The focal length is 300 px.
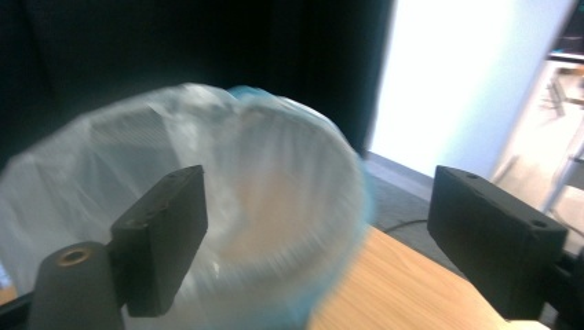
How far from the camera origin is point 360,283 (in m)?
0.433

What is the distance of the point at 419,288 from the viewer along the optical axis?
0.432 meters

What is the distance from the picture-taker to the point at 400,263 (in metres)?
0.473

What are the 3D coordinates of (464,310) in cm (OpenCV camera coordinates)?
(23.3, 19.6, 40.0)

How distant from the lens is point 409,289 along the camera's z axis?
42.9cm

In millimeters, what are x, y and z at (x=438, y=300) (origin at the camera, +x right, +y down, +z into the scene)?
(205, 189, 413)

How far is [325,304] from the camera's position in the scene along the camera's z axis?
39.6 centimetres

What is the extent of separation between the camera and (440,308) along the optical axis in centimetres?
40.1

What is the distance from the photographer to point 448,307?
0.403 m

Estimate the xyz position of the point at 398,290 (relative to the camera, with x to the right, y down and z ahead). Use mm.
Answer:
(153, 180, 425)

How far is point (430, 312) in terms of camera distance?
395 mm

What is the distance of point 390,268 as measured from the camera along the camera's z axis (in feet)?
1.517
